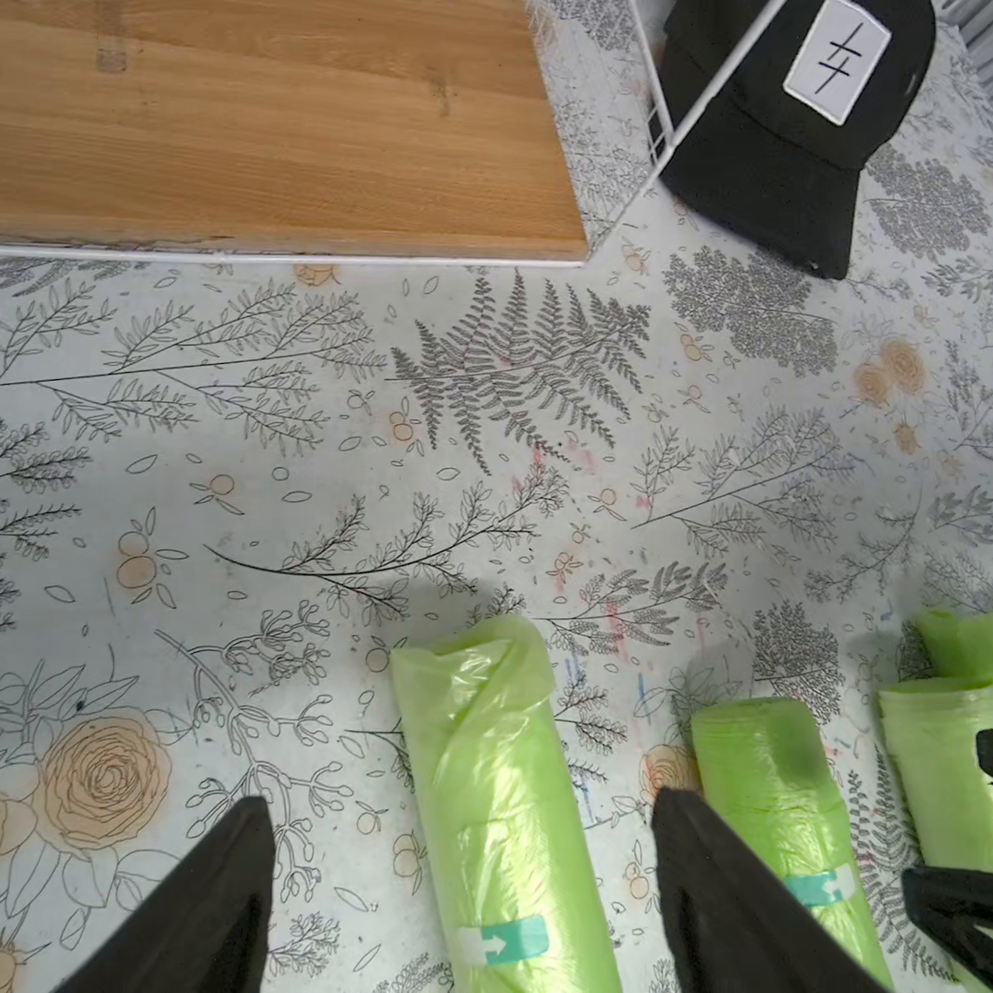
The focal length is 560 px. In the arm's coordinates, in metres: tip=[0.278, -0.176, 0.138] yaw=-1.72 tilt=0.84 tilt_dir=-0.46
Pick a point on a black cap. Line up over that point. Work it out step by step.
Black cap: at (773, 163)
Where the gripper would land: (348, 749)
Offset right in the image ≈ 0.245 m
Offset up in the image ≈ 0.319 m
Image right, in the arm's axes = (cos(yaw), sin(yaw)) = (cos(-1.72), sin(-1.72)) = (-0.149, -0.989)
Image up, in the arm's axes = (-sin(yaw), cos(yaw)) = (0.989, -0.149)
Move = offset right × image right + offset up × image up = 0.245 × (-0.149, -0.989) + 0.319 × (0.989, -0.149) = (0.279, -0.290) m
New position = tip + move = (0.278, -0.176) + (0.279, -0.290) = (0.557, -0.466) m
Distance to move = √(0.279² + (-0.290)²) = 0.402 m
Lined up before moving (within 0.02 m)? 0.402 ≥ 0.02, so no
